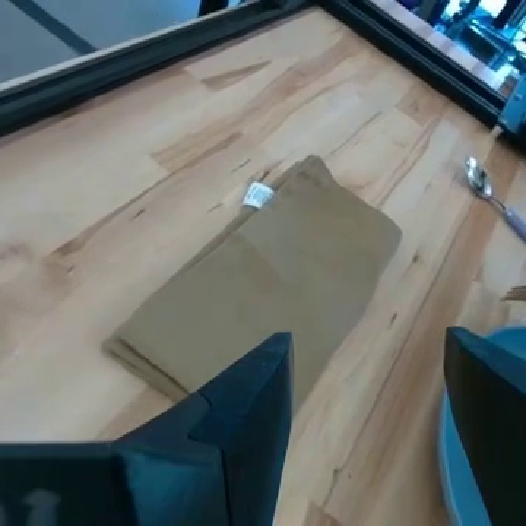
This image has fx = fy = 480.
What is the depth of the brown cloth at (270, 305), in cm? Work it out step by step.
True size ~ 11.5 cm
Edges: (208, 245), (326, 360)
Size in pixels = sqrt((326 - 208)**2 + (360 - 245)**2) = 165 px
Distance = focal length * true size / size in pixels = 480 * 11.5 / 165 = 33.5 cm
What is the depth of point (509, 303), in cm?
45.3
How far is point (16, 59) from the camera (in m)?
1.548
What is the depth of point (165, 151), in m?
0.388
